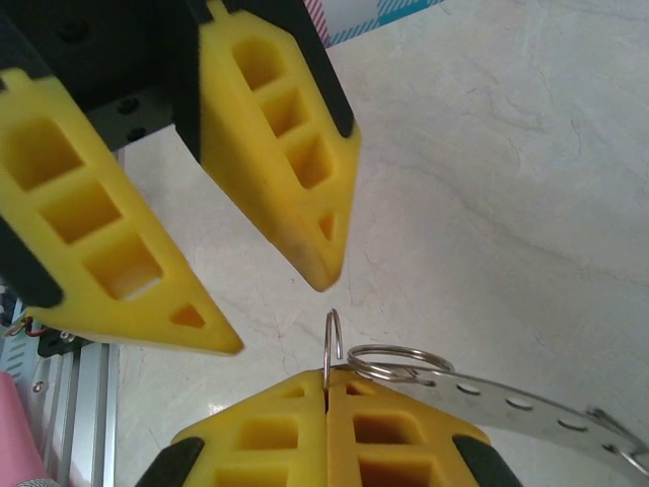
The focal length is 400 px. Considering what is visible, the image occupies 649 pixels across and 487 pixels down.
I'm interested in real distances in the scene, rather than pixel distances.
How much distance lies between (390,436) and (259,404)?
0.03 metres

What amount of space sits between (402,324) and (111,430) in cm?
25.2

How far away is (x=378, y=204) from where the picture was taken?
0.40 metres

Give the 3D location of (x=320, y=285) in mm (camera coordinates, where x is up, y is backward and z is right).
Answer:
(-10, -102, 0)

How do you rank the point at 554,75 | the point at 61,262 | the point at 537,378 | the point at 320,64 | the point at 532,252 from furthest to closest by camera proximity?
1. the point at 554,75
2. the point at 532,252
3. the point at 537,378
4. the point at 320,64
5. the point at 61,262

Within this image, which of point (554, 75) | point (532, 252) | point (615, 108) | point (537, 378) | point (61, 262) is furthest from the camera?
point (554, 75)

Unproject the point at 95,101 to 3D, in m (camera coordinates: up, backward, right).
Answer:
(0.038, -0.105, -0.059)

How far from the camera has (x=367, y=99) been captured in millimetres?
501

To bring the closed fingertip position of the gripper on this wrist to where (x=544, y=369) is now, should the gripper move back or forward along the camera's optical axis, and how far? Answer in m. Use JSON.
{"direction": "forward", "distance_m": 0.181}

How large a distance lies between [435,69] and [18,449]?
571 mm

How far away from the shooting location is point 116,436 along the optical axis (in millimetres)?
319

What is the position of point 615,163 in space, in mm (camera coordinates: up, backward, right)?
(73, -357, 267)

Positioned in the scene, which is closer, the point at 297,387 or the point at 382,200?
the point at 297,387

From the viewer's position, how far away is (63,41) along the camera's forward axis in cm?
8.6

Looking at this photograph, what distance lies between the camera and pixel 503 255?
332 millimetres

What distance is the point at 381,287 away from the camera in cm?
34.2

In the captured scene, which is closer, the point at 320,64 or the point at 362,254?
the point at 320,64

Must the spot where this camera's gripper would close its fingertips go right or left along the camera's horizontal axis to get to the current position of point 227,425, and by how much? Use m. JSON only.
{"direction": "left", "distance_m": 0.017}

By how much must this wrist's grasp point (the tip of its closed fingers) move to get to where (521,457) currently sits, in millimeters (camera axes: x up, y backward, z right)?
(-98, -155, 125)

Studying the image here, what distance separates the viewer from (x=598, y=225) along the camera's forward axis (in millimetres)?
327

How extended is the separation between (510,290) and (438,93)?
27.1cm

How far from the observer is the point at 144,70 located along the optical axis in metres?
0.11

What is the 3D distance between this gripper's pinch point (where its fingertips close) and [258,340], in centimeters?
25.6

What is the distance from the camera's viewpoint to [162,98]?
120mm

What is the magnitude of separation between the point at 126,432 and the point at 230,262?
0.556 feet

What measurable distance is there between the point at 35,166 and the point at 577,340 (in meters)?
0.32
